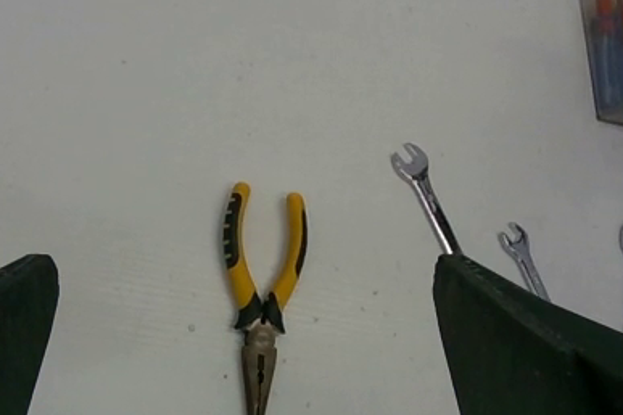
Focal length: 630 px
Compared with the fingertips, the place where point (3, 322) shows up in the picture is lower.
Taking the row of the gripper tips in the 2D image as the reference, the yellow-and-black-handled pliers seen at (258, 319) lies below it.
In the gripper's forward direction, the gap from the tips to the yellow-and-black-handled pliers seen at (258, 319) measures 11.0 centimetres.
